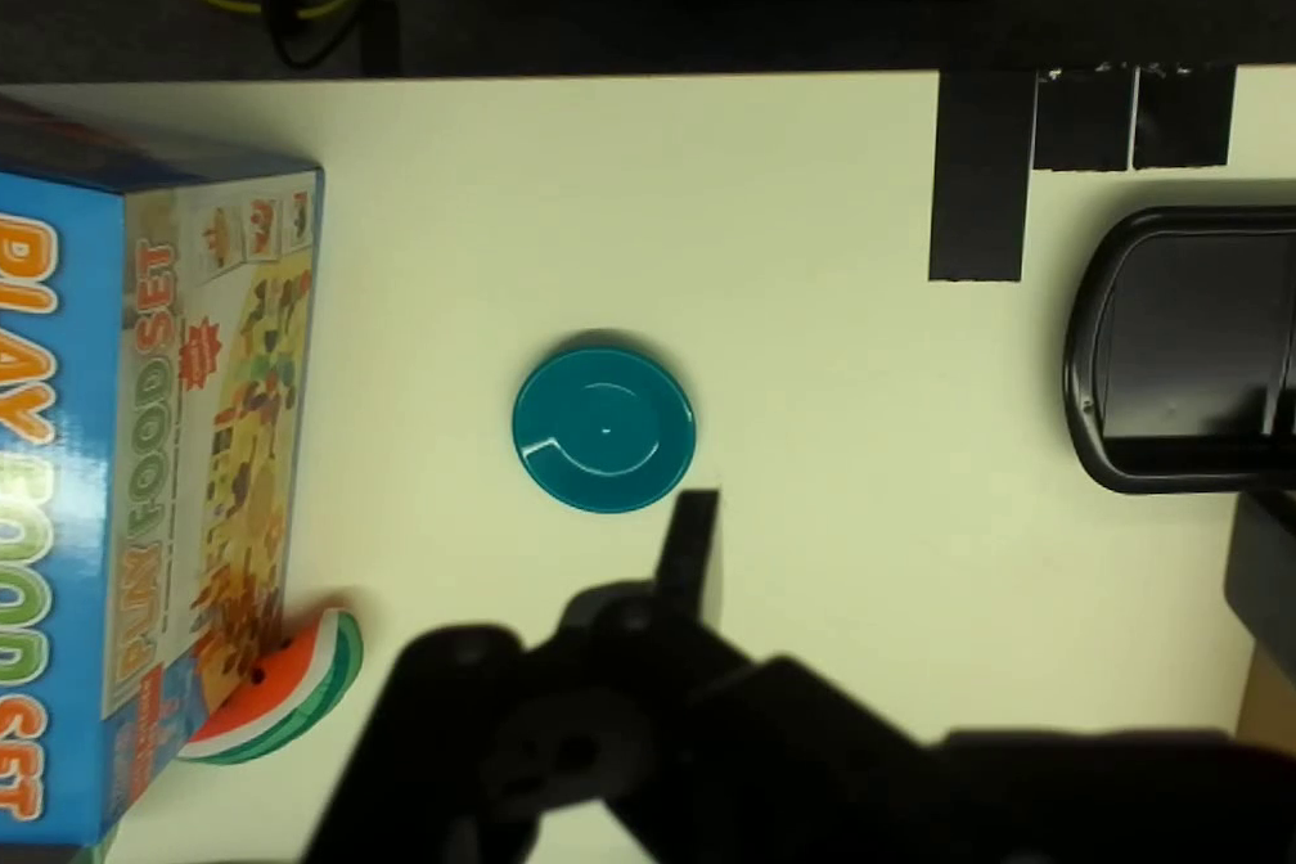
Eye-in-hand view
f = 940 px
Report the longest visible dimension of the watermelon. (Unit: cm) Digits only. 10.9
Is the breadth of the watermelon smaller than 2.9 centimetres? no
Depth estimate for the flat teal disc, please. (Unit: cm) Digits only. 51.9
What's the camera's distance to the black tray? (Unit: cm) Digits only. 51.2
